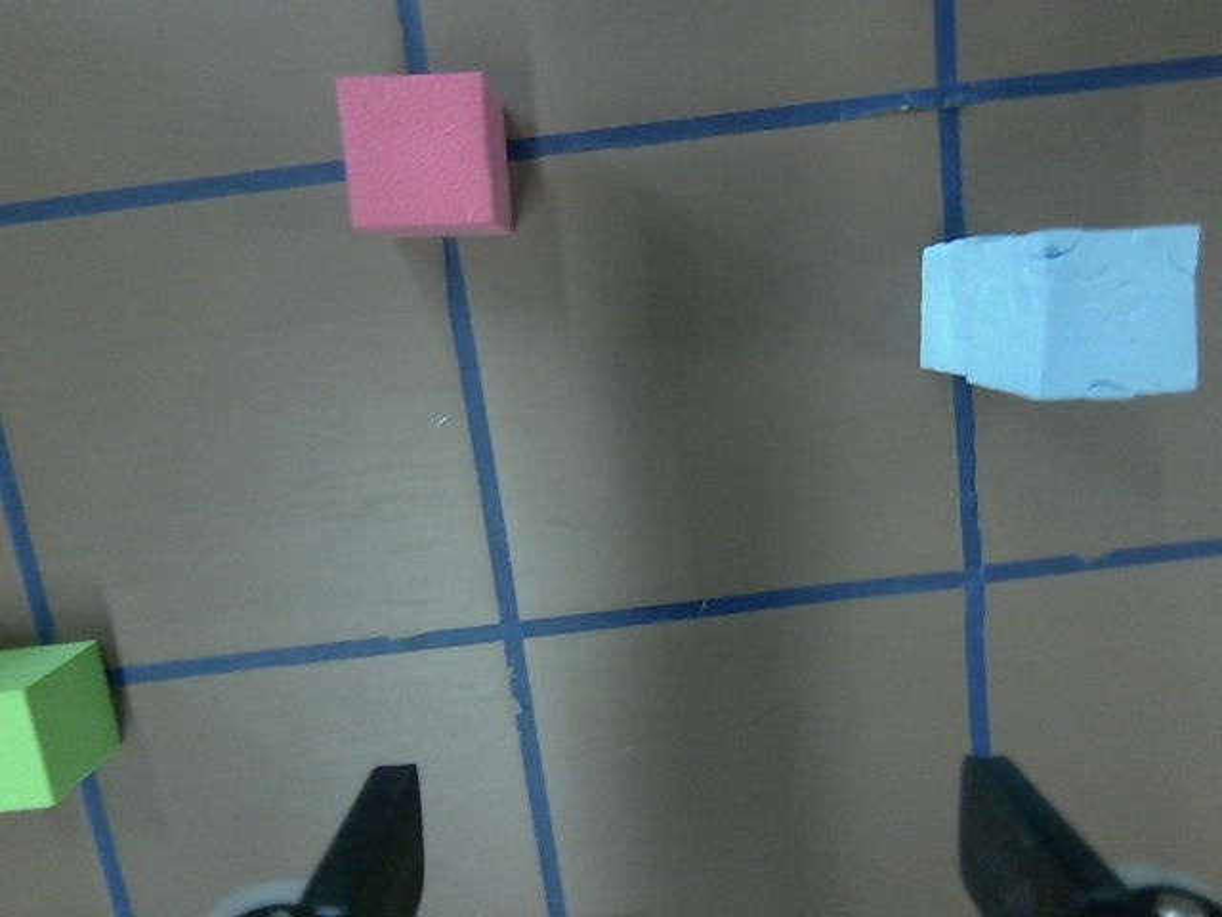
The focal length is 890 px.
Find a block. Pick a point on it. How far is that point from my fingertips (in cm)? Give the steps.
Where the fingertips would meet: at (684, 779), depth ≈ 16.0 cm
Block: at (1051, 314), depth ≈ 31.9 cm
Ahead = object depth − fingertip depth = 31.9 − 16.0 = 15.9 cm
Right of the fingertips ≈ 14.4 cm
Down from the fingertips ≈ -11.1 cm
Total distance = √(ahead² + right² + down²) = √(15.9² + 14.4² + (-11.1)²) = 24.2 cm
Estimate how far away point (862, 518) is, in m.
0.45
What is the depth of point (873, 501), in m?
0.45
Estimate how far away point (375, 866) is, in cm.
11.9
